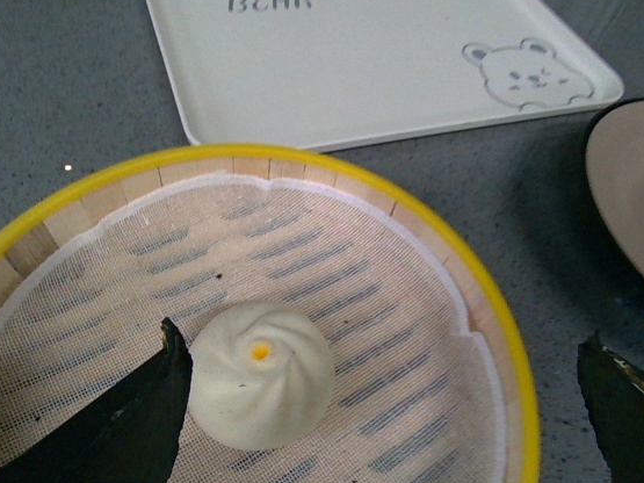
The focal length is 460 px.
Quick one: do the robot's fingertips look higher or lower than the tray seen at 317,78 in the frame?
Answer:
Lower.
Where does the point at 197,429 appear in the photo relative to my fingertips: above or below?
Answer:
Below.
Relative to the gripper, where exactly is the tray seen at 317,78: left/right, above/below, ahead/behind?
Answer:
25 millimetres left, 11 millimetres up and 309 millimetres forward.
